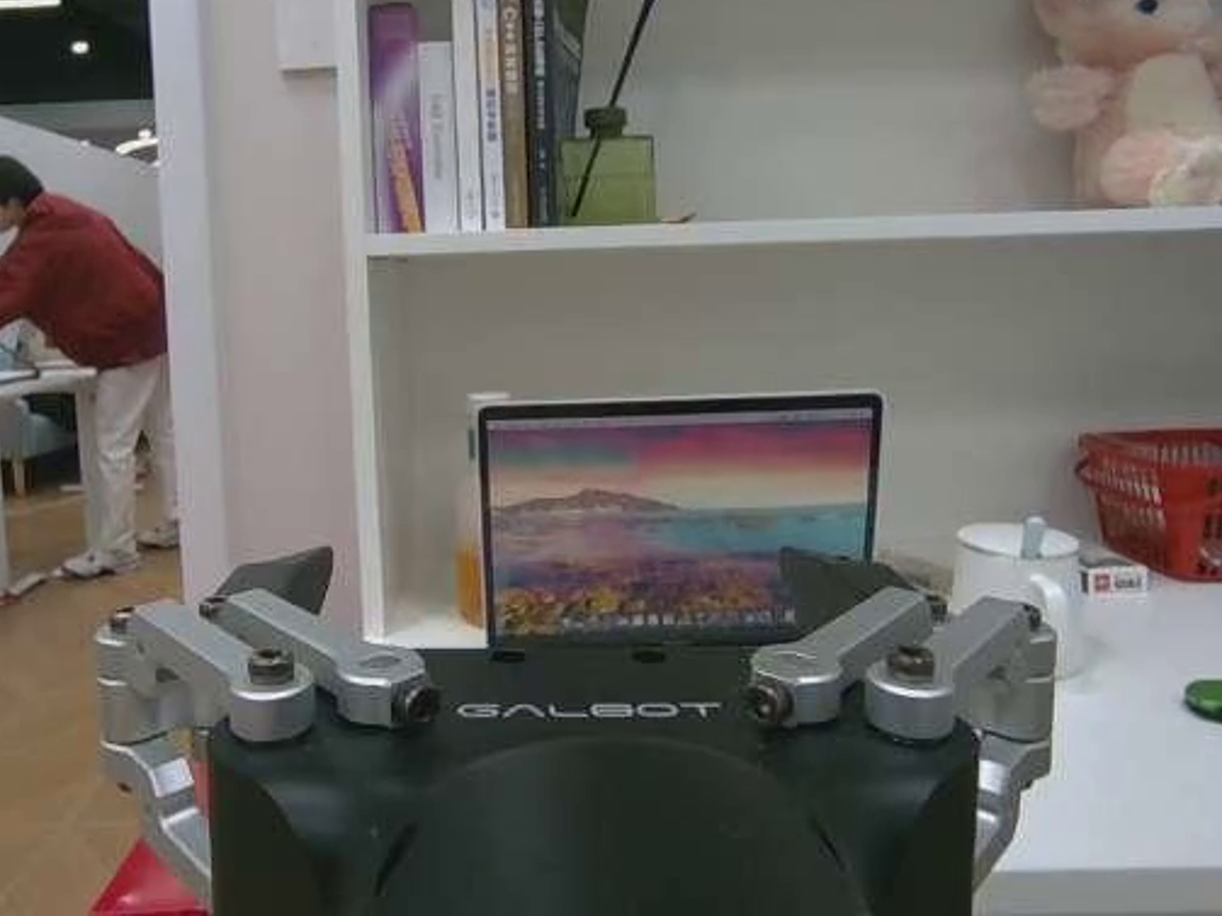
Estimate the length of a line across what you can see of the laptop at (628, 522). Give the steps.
Real size ≈ 29.4 cm
Edges: (484, 526), (873, 516)
Apparent size = √((873 - 484)² + (526 - 516)²) = 389 px
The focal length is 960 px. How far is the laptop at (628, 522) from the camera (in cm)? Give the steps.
Depth = focal length × real size / apparent size = 960 × 29.4 / 389 = 72.6 cm
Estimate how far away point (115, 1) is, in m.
5.722
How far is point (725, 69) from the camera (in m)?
1.015
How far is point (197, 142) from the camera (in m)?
1.031
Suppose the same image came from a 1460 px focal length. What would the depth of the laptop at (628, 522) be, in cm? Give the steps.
Depth = focal length × real size / apparent size = 1460 × 29.4 / 389 = 110.3 cm
